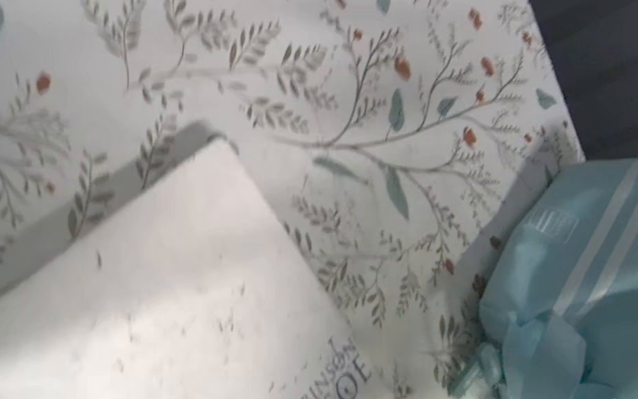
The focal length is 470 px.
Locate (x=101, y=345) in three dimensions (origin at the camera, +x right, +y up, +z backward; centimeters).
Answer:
(-8.2, -5.2, -16.0)

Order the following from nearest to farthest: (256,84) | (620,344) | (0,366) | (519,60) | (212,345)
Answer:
(0,366) < (212,345) < (256,84) < (620,344) < (519,60)

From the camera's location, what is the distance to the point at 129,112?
209 millimetres

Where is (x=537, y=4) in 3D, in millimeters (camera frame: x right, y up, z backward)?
(213, 185, -575)

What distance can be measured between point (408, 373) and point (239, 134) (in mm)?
162

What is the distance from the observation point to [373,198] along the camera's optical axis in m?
0.305

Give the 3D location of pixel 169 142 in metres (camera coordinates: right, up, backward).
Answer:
(-0.073, 0.026, -0.220)

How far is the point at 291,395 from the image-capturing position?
213 mm

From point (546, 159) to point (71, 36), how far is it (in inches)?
15.38

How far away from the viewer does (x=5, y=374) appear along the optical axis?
5.27 inches

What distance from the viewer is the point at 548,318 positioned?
0.301 metres

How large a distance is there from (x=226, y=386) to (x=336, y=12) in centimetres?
23.5

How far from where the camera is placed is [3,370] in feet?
0.438

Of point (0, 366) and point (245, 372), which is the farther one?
point (245, 372)

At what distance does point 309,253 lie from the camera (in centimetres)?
26.2

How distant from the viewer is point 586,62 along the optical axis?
0.555 m

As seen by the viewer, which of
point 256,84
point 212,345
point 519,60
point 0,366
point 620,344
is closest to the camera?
point 0,366

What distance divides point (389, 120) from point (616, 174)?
0.186 m

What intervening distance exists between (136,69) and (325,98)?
121 millimetres

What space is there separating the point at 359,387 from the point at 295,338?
0.044 metres

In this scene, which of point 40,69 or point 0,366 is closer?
point 0,366

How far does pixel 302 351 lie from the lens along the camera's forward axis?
0.732 ft

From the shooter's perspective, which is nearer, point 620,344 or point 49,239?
point 49,239
